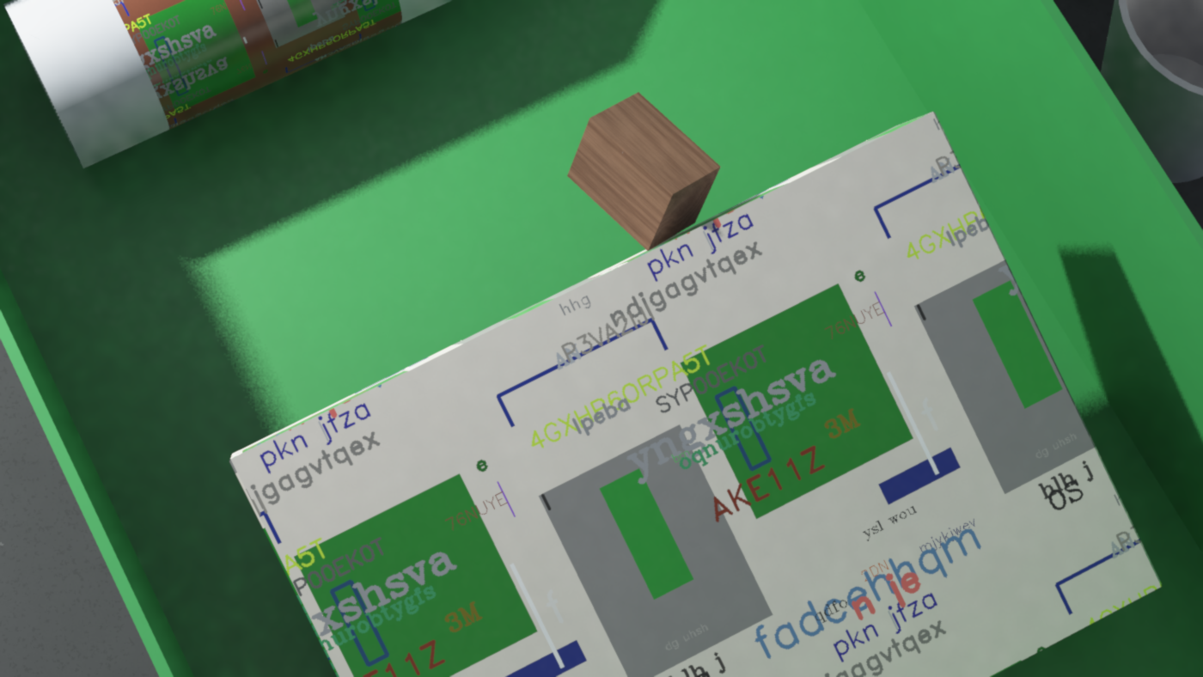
Input: Tell me how wide the block near column 643, row 170 is. [centimeters]
Output: 5.7 centimeters.
Input: Let me know the depth of the block near column 643, row 170. [centimeters]
Output: 90.4 centimeters.
Input: Find the distance between the box near column 722, row 461 and the camera. [centimeters]
Output: 90.7 centimeters.
